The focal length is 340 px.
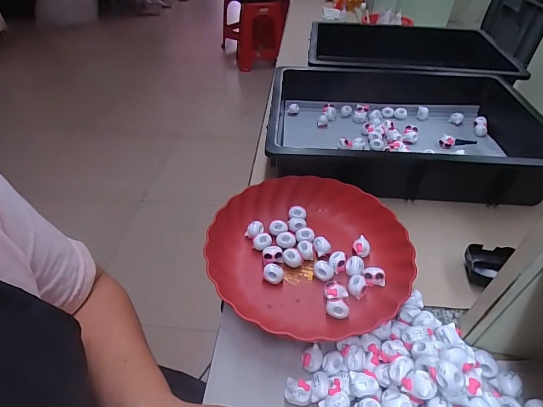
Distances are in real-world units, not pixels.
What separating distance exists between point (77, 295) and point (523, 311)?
0.39 meters

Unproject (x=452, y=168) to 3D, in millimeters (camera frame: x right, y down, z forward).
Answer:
(254, -49, 471)

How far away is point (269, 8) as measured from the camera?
2.21 m

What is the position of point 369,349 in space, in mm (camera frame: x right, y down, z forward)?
(102, 152, 349)

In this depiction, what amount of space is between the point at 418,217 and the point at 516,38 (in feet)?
2.42

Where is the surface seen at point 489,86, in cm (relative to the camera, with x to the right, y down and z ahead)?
(42.9, -23.0, 66.3)

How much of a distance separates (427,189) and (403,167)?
67 millimetres

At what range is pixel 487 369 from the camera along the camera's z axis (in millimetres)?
319

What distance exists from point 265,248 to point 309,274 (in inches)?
2.59

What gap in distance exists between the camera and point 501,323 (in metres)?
0.31

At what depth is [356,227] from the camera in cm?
46.8

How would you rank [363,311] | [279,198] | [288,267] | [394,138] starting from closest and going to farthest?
[363,311] < [288,267] < [279,198] < [394,138]

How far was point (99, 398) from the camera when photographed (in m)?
0.23

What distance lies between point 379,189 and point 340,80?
11.36 inches

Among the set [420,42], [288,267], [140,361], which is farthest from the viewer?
[420,42]

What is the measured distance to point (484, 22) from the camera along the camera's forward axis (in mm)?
1021

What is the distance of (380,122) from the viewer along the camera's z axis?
2.187 ft

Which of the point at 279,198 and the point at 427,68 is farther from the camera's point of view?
the point at 427,68

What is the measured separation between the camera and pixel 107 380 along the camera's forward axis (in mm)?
240

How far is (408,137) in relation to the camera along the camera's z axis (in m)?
0.62

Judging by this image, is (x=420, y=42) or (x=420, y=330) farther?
(x=420, y=42)

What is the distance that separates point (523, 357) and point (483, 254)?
0.14m

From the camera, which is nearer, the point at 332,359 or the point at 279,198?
the point at 332,359
